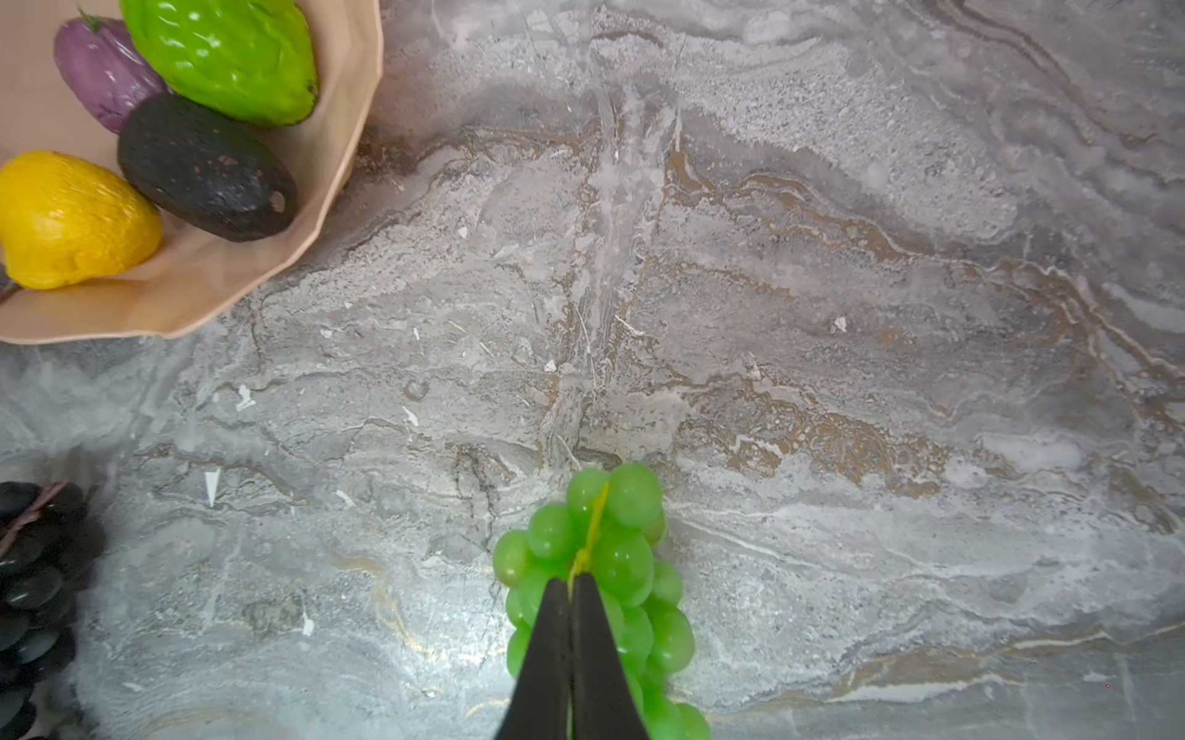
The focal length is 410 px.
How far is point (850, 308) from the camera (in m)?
0.199
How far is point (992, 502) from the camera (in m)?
0.183
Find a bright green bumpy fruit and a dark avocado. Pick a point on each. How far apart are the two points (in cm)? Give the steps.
Bright green bumpy fruit: pixel (228, 52), depth: about 19.3 cm
Dark avocado: pixel (199, 168), depth: about 18.7 cm
Offset in the image plane: about 5.4 cm
Depth offset = 19.3 - 18.7 = 0.6 cm
Distance = sqrt(offset in the image plane^2 + depth offset^2) = sqrt(5.4^2 + 0.6^2) = 5.4 cm
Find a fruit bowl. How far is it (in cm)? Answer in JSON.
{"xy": [170, 294], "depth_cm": 21.0}
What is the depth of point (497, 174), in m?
0.230
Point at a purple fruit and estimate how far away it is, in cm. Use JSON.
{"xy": [108, 75], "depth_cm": 20.3}
